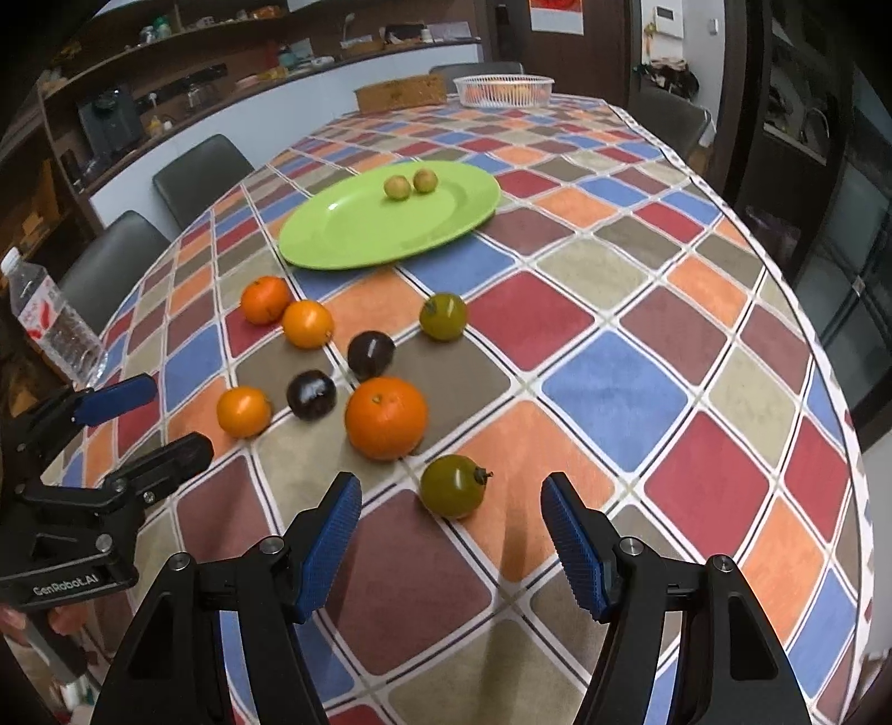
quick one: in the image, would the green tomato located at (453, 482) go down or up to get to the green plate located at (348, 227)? Up
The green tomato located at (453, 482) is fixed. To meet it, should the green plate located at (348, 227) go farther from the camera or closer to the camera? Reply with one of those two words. Closer
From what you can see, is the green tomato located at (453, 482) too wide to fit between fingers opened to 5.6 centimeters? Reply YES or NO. NO
